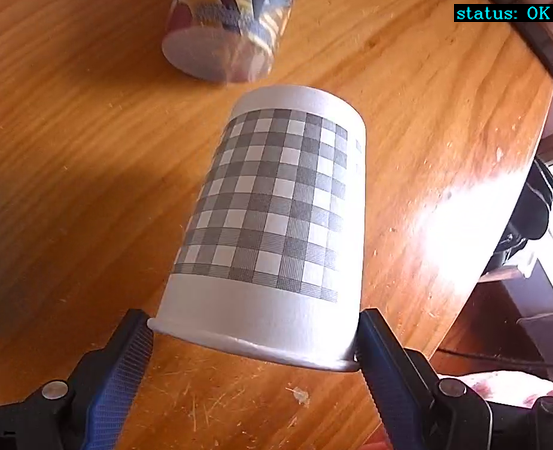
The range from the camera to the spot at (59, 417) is 0.06 metres.
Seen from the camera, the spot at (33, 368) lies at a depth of 0.13 metres.
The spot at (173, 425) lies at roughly 0.15 metres from the camera.
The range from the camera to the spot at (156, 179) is 0.17 metres.
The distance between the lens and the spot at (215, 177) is 0.11 metres.
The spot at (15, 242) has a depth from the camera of 0.14 metres.
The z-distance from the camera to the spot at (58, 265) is 0.15 metres.
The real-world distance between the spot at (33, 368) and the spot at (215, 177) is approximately 0.13 metres.
